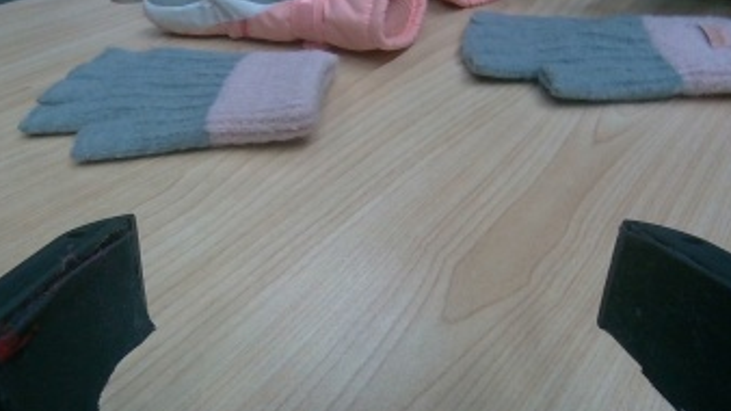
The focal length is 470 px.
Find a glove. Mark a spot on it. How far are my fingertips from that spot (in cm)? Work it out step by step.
Where the fingertips would meet: at (368, 249), depth ≈ 11.4 cm
Glove: at (342, 3), depth ≈ 27.2 cm
Ahead = object depth - fingertip depth = 27.2 - 11.4 = 15.8 cm
Right of the fingertips ≈ -0.1 cm
Down from the fingertips ≈ -13.3 cm
Total distance = √(ahead² + right² + down²) = √(15.8² + (-0.1)² + (-13.3)²) = 20.7 cm
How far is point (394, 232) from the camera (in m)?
0.177
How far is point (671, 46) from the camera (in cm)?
25.4
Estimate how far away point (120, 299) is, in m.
0.080
